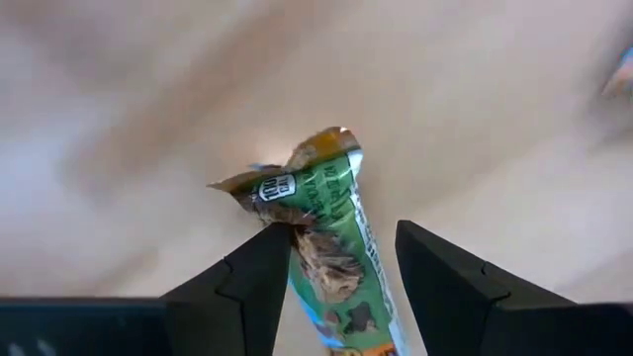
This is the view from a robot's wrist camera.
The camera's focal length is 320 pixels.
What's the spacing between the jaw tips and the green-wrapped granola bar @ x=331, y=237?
Approx. 0.9 cm.
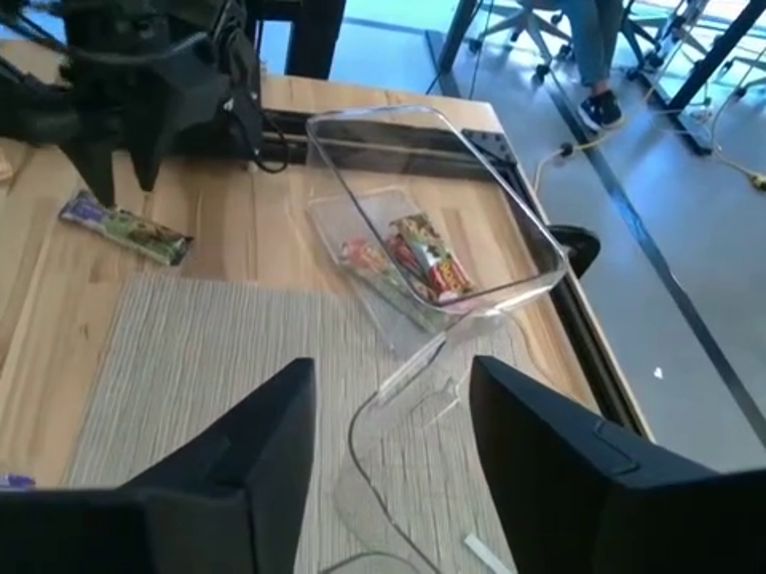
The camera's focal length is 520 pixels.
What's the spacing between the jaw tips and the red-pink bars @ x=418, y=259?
Approx. 39.2 cm.
